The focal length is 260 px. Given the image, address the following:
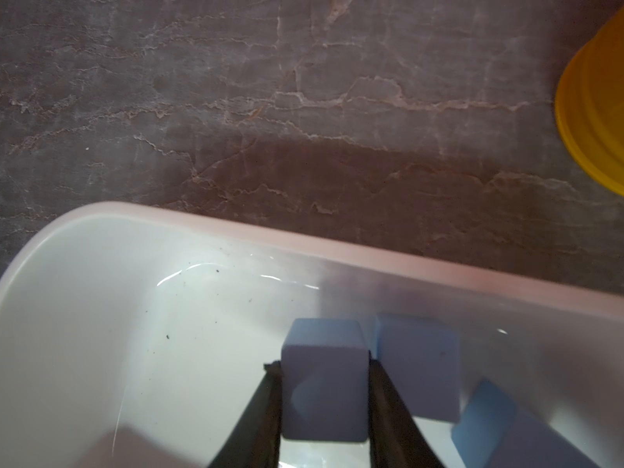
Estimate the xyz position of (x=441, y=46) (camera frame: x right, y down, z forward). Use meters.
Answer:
(0.076, -0.101, 0.148)

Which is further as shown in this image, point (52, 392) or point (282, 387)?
point (52, 392)

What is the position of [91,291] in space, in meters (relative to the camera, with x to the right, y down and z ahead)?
(-0.102, 0.025, 0.127)

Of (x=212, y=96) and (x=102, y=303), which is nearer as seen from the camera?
(x=102, y=303)

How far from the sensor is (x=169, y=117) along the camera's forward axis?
0.181 metres

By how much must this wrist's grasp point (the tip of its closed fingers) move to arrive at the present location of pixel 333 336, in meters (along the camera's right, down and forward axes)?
(0.004, -0.014, 0.001)

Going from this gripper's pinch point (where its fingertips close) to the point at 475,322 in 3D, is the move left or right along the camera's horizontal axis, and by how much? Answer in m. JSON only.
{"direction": "right", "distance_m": 0.074}

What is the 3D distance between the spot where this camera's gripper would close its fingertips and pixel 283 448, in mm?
63

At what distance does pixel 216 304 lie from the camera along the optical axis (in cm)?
14.9

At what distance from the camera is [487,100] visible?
138 mm

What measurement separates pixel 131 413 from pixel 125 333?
4.2 centimetres

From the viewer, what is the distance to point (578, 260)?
0.118 m

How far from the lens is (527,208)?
0.412ft

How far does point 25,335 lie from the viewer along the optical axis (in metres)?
0.110

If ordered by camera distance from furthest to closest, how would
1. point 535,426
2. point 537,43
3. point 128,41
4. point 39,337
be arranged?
point 128,41, point 537,43, point 39,337, point 535,426

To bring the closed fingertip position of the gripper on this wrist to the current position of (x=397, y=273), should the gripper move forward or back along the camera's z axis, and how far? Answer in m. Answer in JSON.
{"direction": "back", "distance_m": 0.023}

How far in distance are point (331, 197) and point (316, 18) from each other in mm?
114

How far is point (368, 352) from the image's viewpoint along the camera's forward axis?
3.49 inches

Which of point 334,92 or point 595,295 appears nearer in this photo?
point 595,295

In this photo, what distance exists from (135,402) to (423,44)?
0.251 metres

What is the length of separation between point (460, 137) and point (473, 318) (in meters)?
0.087

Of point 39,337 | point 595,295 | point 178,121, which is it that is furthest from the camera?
point 178,121

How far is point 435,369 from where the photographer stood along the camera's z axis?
96 millimetres

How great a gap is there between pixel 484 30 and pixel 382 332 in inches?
6.52

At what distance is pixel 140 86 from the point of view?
19.1 centimetres

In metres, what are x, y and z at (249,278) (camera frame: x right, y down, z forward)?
(-0.034, 0.023, 0.147)

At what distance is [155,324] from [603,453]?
0.219 m
